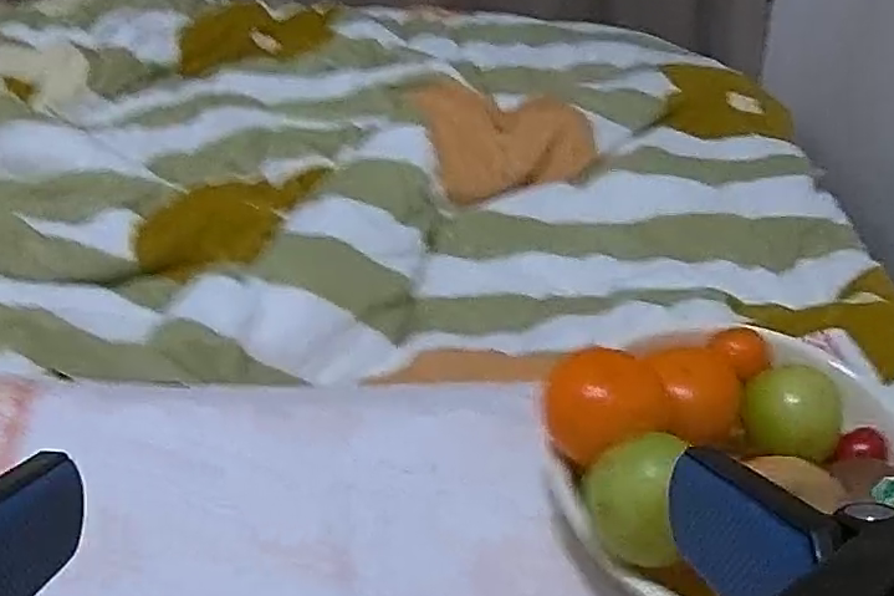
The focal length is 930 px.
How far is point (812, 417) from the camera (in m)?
0.41
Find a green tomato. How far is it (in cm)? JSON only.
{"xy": [623, 490], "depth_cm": 34.1}
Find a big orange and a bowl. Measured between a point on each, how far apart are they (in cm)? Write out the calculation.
Big orange: at (602, 395), depth ≈ 38.5 cm
Bowl: at (864, 401), depth ≈ 44.1 cm
Gap in the image plane ≈ 16.3 cm
Depth gap = 44.1 - 38.5 = 5.6 cm
Distance = √(gap in the image plane² + depth gap²) = √(16.3² + 5.6²) = 17.2 cm
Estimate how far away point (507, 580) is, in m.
0.38
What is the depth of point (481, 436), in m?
0.46
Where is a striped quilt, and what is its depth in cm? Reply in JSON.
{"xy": [118, 176], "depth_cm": 94.5}
